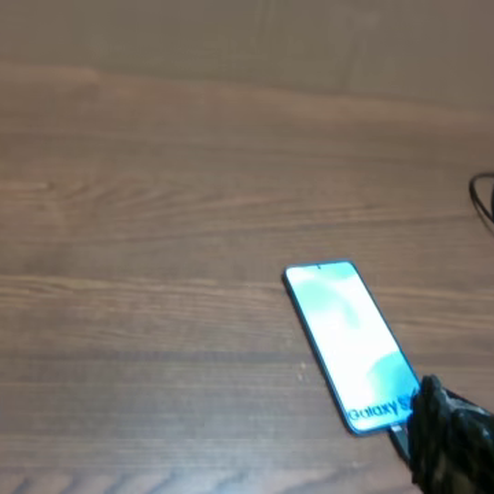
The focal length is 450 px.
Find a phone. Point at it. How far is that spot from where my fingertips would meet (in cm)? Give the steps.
Where the fingertips would meet: pixel (201, 405), depth ≈ 9.5 cm
Phone: pixel (364, 362), depth ≈ 37.3 cm
Ahead = object depth − fingertip depth = 37.3 − 9.5 = 27.8 cm
Right of the fingertips ≈ 13.4 cm
Down from the fingertips ≈ 6.3 cm
Total distance = √(ahead² + right² + down²) = √(27.8² + 13.4² + 6.3²) = 31.5 cm
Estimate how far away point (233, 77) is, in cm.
66.8
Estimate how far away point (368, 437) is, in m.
0.339
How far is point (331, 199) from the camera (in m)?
0.520
